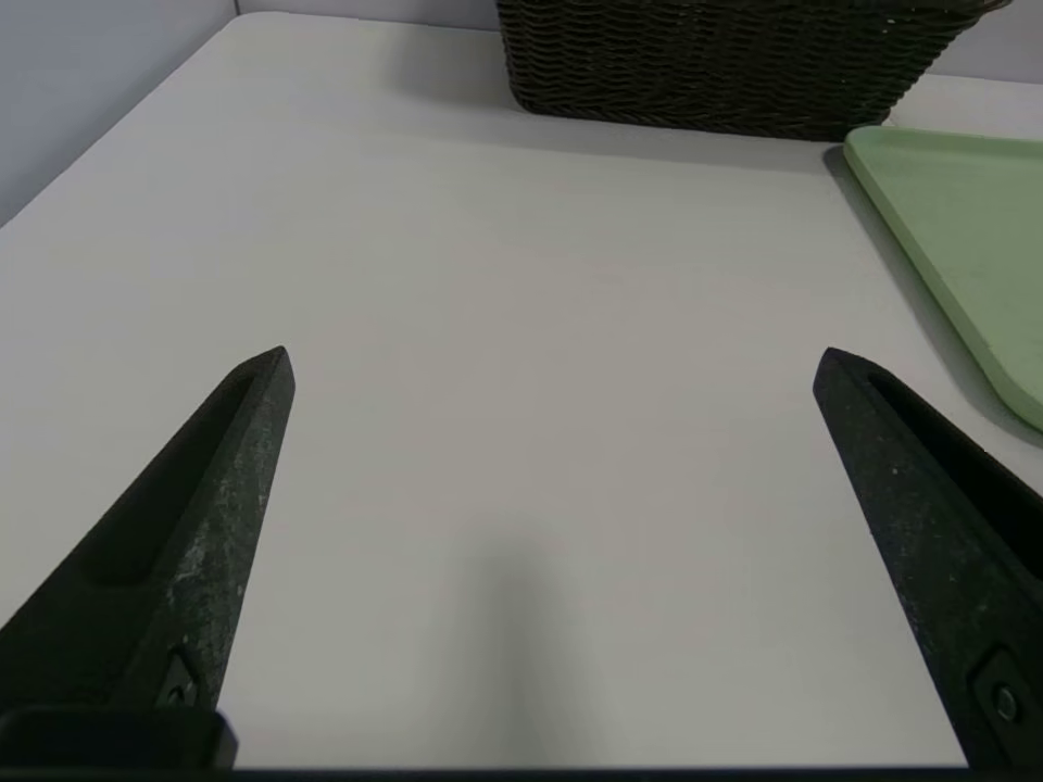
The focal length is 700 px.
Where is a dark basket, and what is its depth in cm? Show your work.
Location: (794, 68)
Opposite edges: (507, 70), (925, 70)
Size in pixels = 925 − 507 = 418 px
Physical size ≈ 23.9 cm
Depth = focal length × physical size ÷ size in pixels = 700 × 23.9 ÷ 418 = 40.0 cm
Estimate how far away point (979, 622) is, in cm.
7.8
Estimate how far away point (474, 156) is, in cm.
39.6
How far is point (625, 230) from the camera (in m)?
0.35
